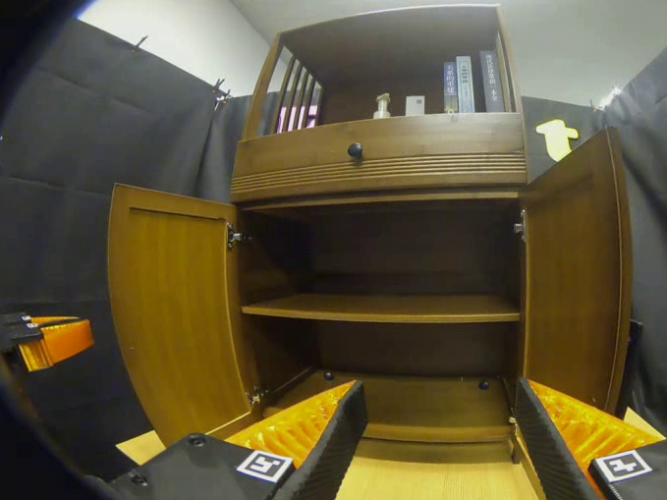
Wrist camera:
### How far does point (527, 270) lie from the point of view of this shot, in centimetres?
Roughly 42 cm from the viewpoint.

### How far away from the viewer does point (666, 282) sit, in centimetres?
Maybe 60 cm.

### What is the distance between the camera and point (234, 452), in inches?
Its depth is about 3 in.

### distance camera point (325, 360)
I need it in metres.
Maybe 0.93 m.

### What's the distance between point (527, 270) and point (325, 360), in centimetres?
It's about 70 cm.

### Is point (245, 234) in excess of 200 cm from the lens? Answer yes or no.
No.

